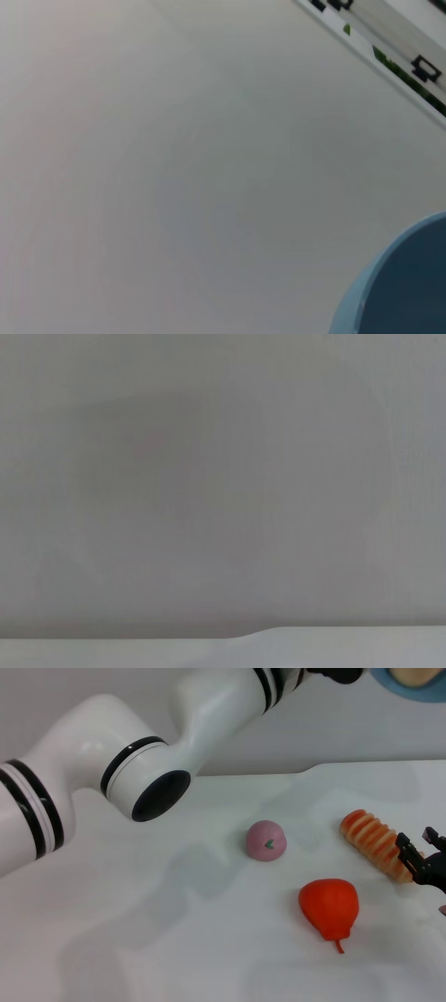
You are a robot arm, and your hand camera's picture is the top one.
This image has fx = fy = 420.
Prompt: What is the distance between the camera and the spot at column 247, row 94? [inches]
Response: Roughly 26.8 in

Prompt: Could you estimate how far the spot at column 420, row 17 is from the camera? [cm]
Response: Roughly 195.3 cm

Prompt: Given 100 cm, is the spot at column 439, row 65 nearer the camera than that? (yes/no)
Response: No

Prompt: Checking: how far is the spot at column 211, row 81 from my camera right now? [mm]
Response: Roughly 656 mm

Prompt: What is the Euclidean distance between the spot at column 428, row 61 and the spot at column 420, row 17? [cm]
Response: Roughly 21.8 cm

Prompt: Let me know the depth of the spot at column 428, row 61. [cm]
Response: Roughly 190.7 cm

